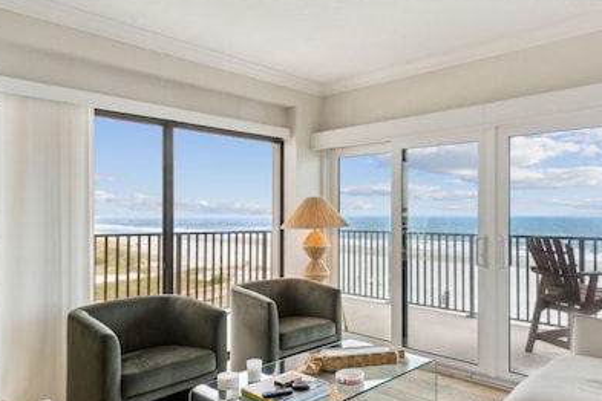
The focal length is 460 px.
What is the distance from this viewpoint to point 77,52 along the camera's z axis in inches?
125

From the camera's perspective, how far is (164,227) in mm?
3801

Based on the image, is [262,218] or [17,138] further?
[262,218]

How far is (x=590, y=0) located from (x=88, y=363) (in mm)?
3481

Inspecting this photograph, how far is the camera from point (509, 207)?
129 inches

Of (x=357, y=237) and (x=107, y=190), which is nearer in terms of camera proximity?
(x=107, y=190)

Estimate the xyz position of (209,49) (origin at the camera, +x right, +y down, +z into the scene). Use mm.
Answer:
(-710, -1194, 3726)

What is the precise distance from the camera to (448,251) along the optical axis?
12.3ft

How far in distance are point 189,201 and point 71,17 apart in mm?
1593

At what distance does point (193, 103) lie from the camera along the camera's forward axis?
3914 millimetres

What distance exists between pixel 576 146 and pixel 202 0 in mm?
2623

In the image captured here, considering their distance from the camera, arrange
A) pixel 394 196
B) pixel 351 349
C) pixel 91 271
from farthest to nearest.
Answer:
pixel 394 196, pixel 91 271, pixel 351 349

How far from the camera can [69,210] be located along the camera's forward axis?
3.21m

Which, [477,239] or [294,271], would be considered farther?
[294,271]

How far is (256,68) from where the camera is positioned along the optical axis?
13.3 ft

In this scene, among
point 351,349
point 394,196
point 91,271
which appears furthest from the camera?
point 394,196

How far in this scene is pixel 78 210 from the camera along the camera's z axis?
325cm

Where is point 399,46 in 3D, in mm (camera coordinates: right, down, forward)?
(770, -1190, 3495)

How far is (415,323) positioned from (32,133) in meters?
3.20

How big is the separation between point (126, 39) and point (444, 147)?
252 centimetres

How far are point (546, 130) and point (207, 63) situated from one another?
8.67 ft

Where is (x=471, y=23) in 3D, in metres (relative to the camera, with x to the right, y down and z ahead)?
(1.16, -1.20, 3.02)

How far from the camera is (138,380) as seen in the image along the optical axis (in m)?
2.49
